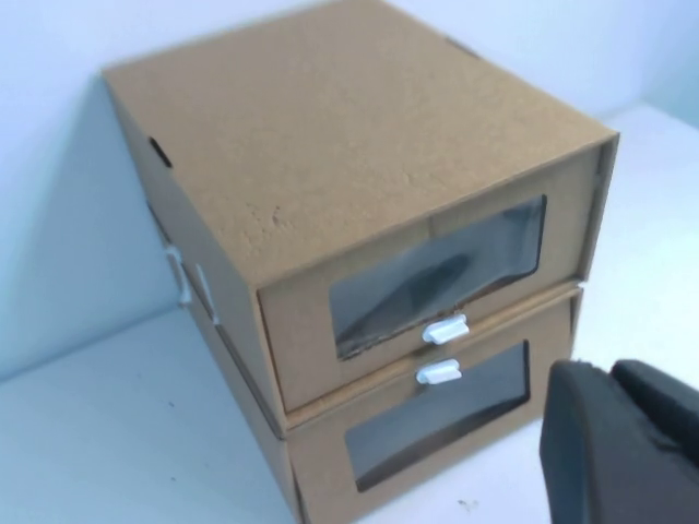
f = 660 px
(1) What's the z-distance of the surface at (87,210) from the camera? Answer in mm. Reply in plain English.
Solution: The camera sees the surface at (87,210) at a depth of 660 millimetres.
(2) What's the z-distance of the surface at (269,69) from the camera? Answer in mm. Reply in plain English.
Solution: The camera sees the surface at (269,69) at a depth of 563 millimetres.
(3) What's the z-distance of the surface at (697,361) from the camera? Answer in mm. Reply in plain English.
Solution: The camera sees the surface at (697,361) at a depth of 652 millimetres.
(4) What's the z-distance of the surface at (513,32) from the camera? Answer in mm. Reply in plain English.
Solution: The camera sees the surface at (513,32) at a depth of 801 millimetres.
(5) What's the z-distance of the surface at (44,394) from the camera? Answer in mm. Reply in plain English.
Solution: The camera sees the surface at (44,394) at a depth of 696 millimetres.
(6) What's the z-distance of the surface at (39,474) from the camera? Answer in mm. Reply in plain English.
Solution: The camera sees the surface at (39,474) at a depth of 626 millimetres.
